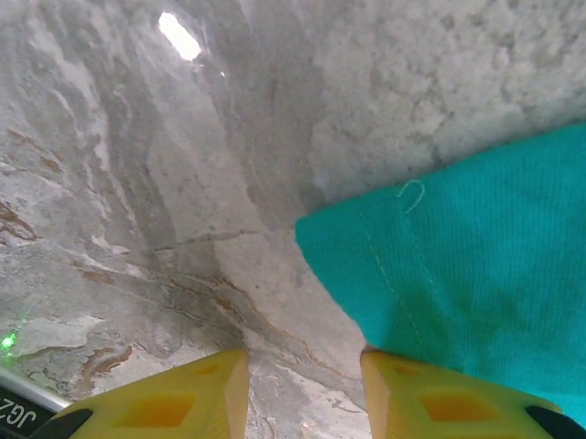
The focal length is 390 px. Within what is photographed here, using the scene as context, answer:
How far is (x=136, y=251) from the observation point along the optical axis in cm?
7.8

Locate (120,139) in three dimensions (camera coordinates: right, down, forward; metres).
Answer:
(-0.028, -0.013, 0.063)

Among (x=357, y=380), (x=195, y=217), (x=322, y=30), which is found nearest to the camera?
(x=322, y=30)

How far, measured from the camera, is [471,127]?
5.4 cm

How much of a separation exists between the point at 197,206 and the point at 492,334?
0.199 ft

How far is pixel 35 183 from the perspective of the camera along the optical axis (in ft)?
0.234

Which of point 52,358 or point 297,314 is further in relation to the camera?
point 52,358

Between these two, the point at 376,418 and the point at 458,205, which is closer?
the point at 458,205

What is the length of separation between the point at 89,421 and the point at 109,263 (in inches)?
1.23

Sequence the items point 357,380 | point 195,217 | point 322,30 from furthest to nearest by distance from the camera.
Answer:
point 357,380 → point 195,217 → point 322,30

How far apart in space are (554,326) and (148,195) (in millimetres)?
78

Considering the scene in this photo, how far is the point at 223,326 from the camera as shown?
0.088 m

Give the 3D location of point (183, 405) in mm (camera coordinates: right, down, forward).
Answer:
(-20, 35, 72)

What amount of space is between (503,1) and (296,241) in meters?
0.046

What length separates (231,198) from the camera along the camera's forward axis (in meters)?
0.067

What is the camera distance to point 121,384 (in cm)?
11.1

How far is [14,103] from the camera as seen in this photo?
2.45 inches

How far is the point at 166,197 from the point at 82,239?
2.3 cm

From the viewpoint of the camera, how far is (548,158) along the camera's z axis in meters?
0.055

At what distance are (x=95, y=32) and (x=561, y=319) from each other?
9.0 centimetres

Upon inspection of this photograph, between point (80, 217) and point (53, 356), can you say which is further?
point (53, 356)

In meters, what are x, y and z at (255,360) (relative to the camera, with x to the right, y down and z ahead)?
(-0.009, 0.034, 0.095)

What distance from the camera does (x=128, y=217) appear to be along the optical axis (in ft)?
0.240
